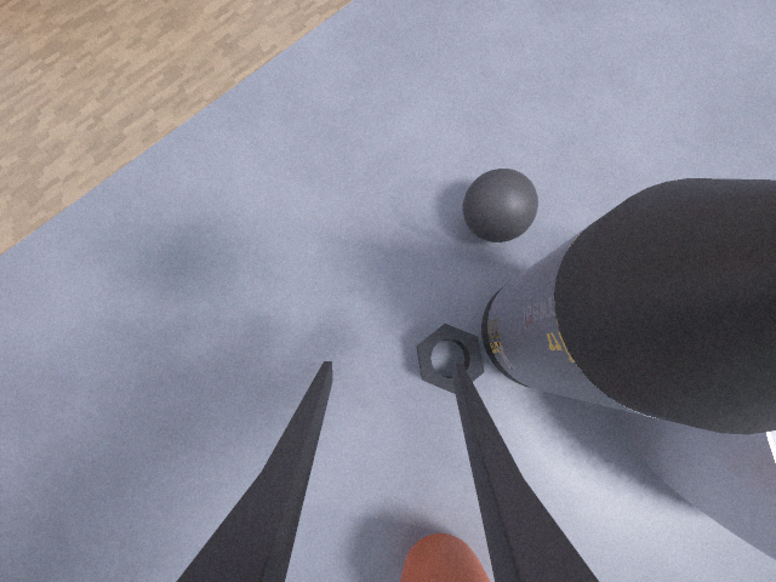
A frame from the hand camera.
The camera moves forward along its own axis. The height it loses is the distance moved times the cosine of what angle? 11 deg
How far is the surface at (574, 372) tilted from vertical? 0 deg
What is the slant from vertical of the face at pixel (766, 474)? 0 deg
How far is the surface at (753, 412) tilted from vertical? 30 deg
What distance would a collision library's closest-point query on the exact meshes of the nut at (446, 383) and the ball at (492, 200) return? 5.2 cm
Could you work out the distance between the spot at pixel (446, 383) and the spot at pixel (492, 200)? 9.6 cm
